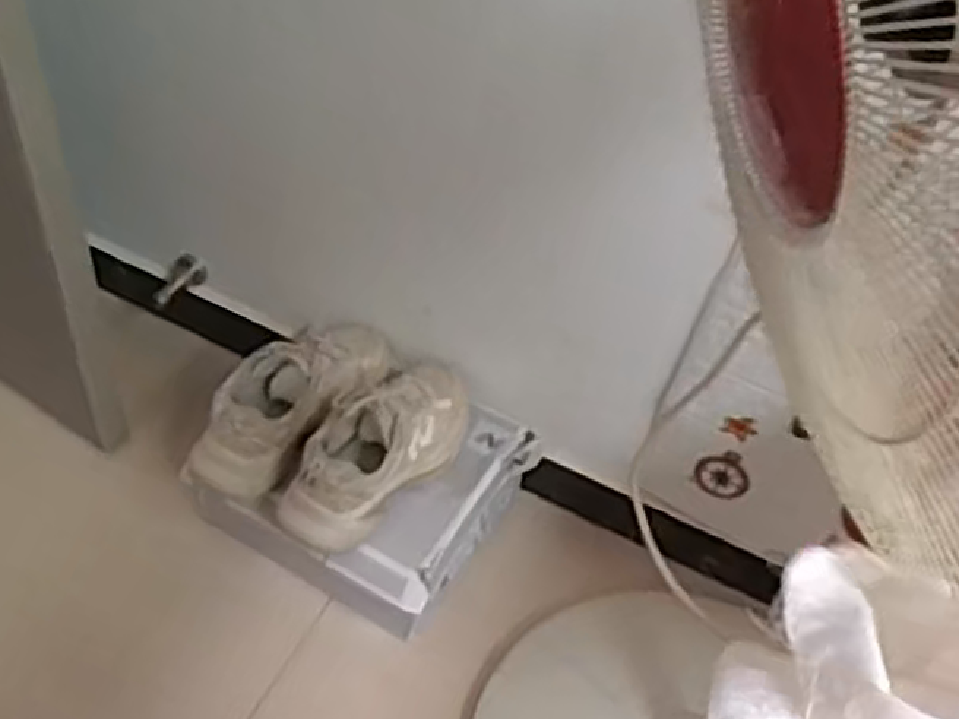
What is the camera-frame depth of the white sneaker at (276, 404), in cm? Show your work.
Edges: (355, 326), (200, 484)
Real size across the line of sight ~ 23.7 cm
Size in pixels = sqrt((355 - 200)**2 + (484 - 326)**2) = 221 px
Focal length ~ 1080 px
Depth = focal length * real size / size in pixels = 1080 * 23.7 / 221 = 115.8 cm
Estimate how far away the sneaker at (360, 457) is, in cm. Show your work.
Edges: (285, 531), (456, 375)
Real size across the line of sight ~ 23.9 cm
Size in pixels = sqrt((456 - 285)**2 + (531 - 375)**2) = 231 px
Depth = focal length * real size / size in pixels = 1080 * 23.9 / 231 = 111.7 cm
